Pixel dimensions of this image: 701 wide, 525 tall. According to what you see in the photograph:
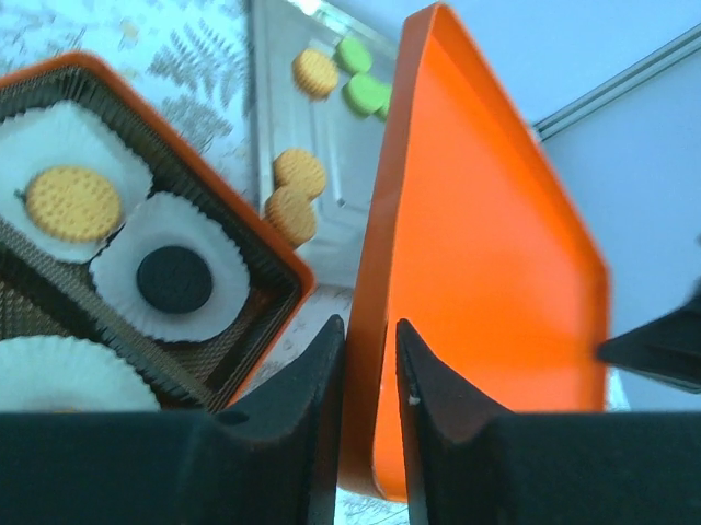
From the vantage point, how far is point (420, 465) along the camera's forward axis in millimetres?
79

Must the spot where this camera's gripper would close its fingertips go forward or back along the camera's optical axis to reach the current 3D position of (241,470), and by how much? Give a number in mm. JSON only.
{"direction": "back", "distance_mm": 103}

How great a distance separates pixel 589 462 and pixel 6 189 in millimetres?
333

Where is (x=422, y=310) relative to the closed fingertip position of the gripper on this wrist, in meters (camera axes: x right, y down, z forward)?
(0.022, -0.001, 0.040)

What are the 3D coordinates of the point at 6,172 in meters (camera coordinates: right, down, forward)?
(-0.199, -0.052, 0.284)

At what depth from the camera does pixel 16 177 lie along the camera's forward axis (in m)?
0.29

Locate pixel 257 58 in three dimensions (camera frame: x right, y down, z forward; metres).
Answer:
(-0.086, -0.192, 0.449)

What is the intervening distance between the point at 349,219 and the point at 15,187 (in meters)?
0.26

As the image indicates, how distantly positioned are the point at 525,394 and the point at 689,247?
1.910 feet

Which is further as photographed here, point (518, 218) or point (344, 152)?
point (344, 152)

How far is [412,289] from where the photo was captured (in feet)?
0.61

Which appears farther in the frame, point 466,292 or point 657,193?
point 657,193

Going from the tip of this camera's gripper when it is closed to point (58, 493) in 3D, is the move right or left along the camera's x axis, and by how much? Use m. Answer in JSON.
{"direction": "left", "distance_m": 0.026}

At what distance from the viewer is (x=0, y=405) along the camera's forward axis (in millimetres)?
238

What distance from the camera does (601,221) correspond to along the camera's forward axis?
803 millimetres

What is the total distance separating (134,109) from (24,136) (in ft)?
0.21

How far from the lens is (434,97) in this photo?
0.710 feet

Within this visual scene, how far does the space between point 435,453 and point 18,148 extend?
325 mm

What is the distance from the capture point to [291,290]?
0.33 meters

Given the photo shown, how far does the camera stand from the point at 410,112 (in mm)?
170

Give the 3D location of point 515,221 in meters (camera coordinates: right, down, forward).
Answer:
(0.101, -0.025, 0.281)

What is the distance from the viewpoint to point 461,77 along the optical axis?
0.769 ft

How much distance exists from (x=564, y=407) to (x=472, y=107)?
0.734 feet

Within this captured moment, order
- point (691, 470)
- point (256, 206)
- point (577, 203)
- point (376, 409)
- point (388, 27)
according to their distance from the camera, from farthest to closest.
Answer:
point (577, 203) > point (388, 27) > point (256, 206) > point (376, 409) > point (691, 470)

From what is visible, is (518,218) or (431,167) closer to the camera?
(431,167)

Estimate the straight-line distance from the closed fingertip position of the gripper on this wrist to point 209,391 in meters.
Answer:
0.15

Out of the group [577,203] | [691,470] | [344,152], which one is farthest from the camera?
[577,203]
